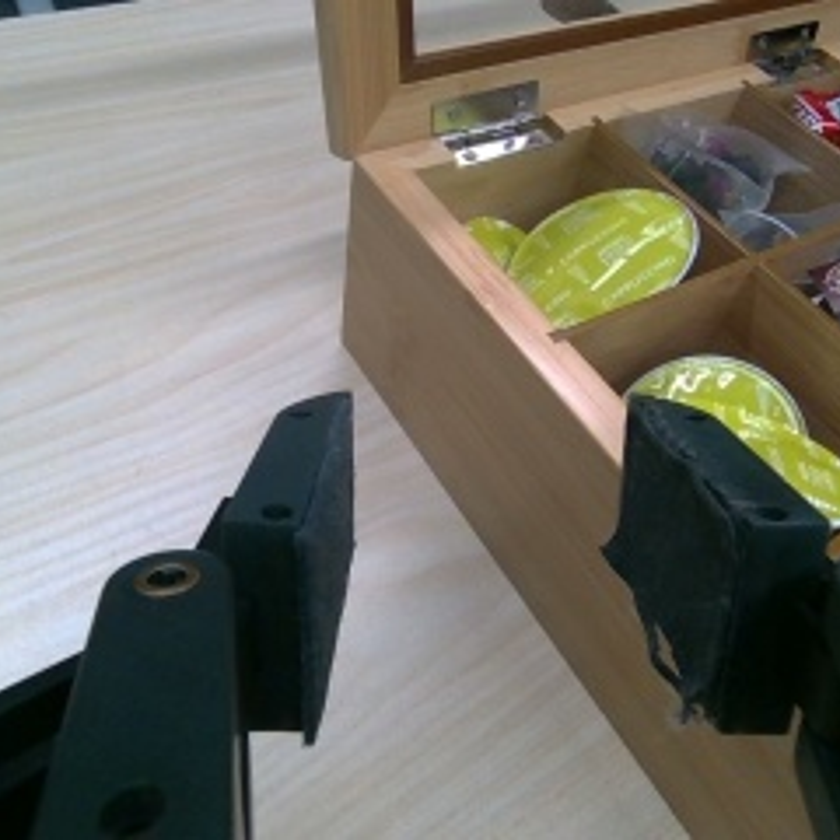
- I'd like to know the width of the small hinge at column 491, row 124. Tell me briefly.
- Around 2.0 centimeters, I'd say.
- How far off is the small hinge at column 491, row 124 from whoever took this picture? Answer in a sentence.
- It's 22.6 centimeters away.
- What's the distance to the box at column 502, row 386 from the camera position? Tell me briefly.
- 18.2 centimeters from the camera.
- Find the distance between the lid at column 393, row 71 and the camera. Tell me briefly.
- 20.3 centimeters.
